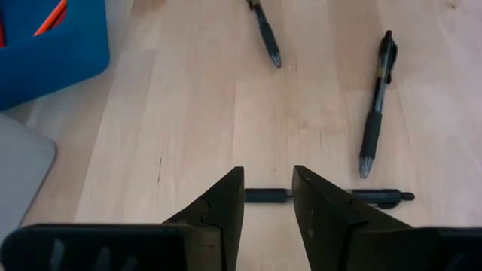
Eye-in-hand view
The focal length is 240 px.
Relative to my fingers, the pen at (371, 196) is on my right.
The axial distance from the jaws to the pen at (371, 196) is 5 centimeters.
